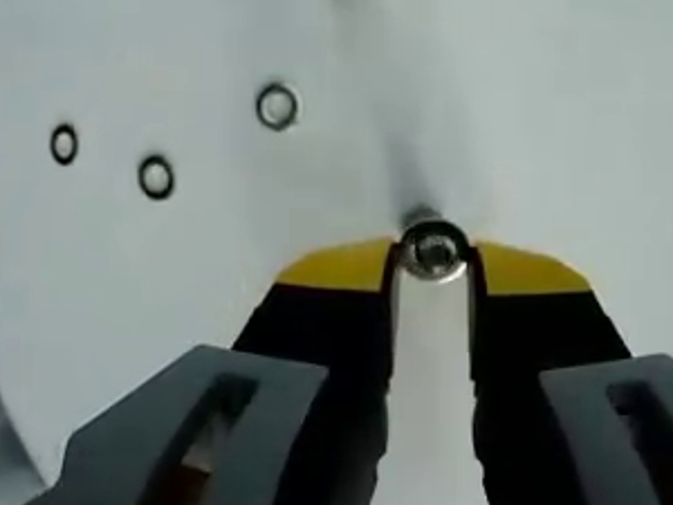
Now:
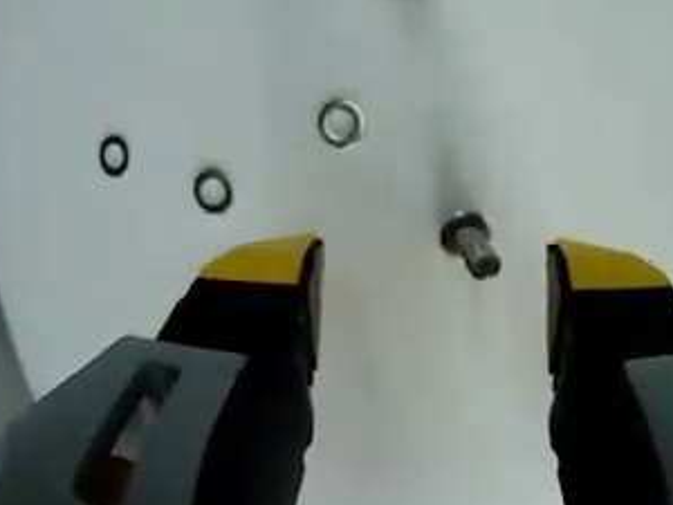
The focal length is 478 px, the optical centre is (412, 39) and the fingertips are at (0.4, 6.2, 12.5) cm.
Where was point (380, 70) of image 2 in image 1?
[316, 52]
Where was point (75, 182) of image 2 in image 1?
[28, 173]
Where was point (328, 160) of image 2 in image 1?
[267, 143]
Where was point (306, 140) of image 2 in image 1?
[245, 123]
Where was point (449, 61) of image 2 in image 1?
[389, 42]
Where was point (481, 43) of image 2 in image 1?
[419, 24]
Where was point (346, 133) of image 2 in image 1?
[284, 116]
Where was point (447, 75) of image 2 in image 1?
[387, 56]
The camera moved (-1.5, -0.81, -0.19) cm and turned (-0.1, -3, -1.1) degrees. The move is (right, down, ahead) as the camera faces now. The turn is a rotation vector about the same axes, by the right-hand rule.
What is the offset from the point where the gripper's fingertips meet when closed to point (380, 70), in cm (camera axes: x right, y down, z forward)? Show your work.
In image 1: (316, 52)
Lens distortion: small
Corrected for the turn = (316, 52) rotated by (0.1, 3, 1.1) degrees = (342, 49)
Parallax in x = 342 - 380 = -38 px
Pixels from centre = 342 - 412 = -70 px
Depth = (focal length * move right - pixels from centre * move ahead) / parallax = (478 * (-1.5) - (-70) * (-0.19)) / (-38) = (-717 - 13.3) / (-38) = -730.3 / (-38) = 19.2 cm
Right of the camera = (x - centre x) * depth / focal length = (380 - 412) * 19.2 / 478 = -1.3 cm
Down from the camera = (y - centre y) * depth / focal length = (70 - 39) * 19.2 / 478 = 1.2 cm
Offset = (right, down, depth) - fingertips = (-1.3, 1.2, 19.2) - (0.4, 6.2, 12.5) = (-1.7, -5.0, 6.7) cm
Between the fingers? no
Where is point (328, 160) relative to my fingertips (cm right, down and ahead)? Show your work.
In image 1: (267, 143)
Lens distortion: too large to triangulate
Depth: about 18.2 cm
Right of the camera: about -3.3 cm
Down from the camera: about 4.8 cm
Offset = (right, down, depth) - fingertips = (-3.3, 4.8, 18.2) - (0.4, 6.2, 12.5) = (-3.7, -1.4, 5.7) cm
Between the fingers? no
